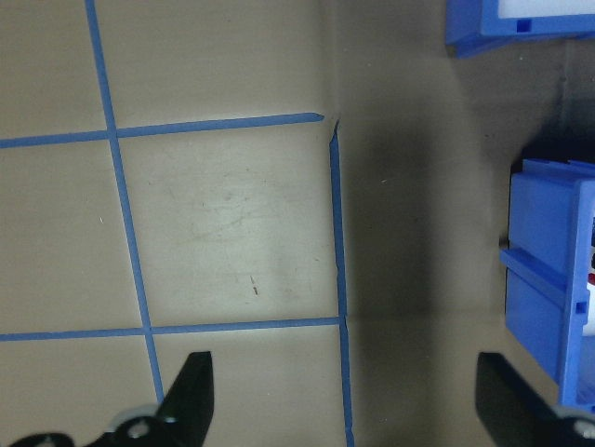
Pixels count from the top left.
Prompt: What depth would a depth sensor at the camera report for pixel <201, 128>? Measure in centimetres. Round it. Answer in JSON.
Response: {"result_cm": 47}

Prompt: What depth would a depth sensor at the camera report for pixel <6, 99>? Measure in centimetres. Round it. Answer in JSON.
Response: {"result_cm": 47}

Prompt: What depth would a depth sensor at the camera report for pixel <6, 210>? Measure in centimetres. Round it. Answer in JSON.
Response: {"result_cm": 50}

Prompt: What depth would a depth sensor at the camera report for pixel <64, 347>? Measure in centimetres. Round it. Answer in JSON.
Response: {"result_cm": 55}

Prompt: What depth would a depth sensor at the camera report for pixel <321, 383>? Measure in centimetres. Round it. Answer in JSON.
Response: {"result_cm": 54}

